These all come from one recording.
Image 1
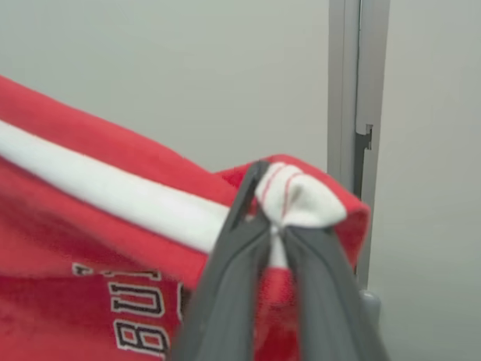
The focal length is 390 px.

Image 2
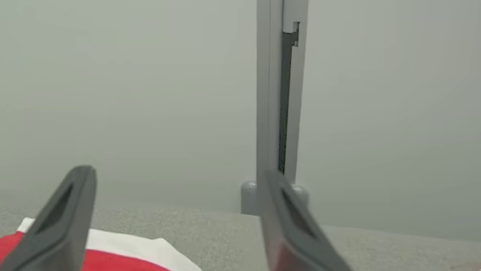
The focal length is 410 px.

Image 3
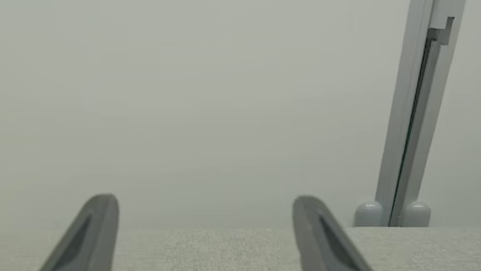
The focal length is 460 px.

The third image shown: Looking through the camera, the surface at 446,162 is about 68.1 centimeters away.
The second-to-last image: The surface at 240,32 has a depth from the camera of 60.7 centimeters.
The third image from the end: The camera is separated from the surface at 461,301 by 51.9 centimeters.
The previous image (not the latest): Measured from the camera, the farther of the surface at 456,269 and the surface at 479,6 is the surface at 479,6.
